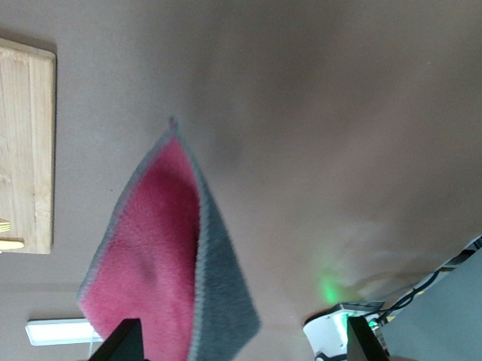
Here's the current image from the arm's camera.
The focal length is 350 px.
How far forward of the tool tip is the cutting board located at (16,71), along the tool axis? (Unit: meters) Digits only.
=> 0.180
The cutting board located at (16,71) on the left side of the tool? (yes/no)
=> yes
